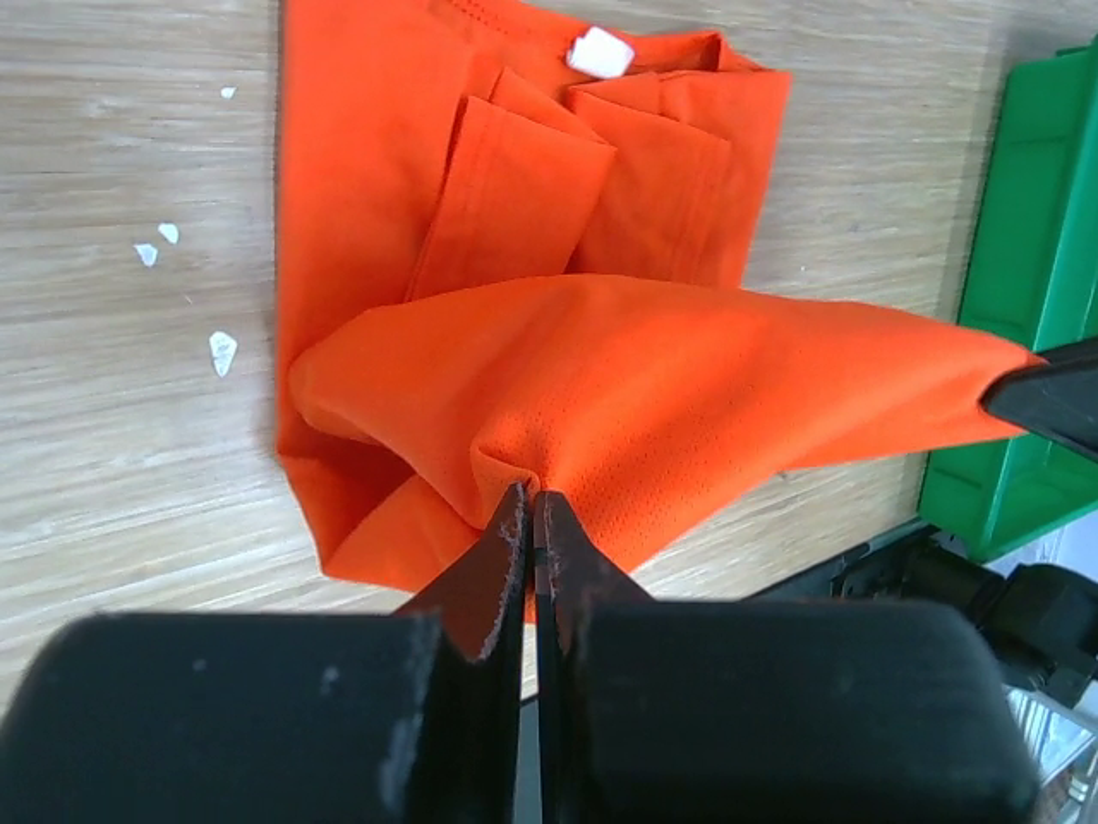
Operator: the small white scrap near (601,55) how wide
Robot: 18 mm
Operator: Estimate the distance from the camera to the green tray.
Robot: 445 mm
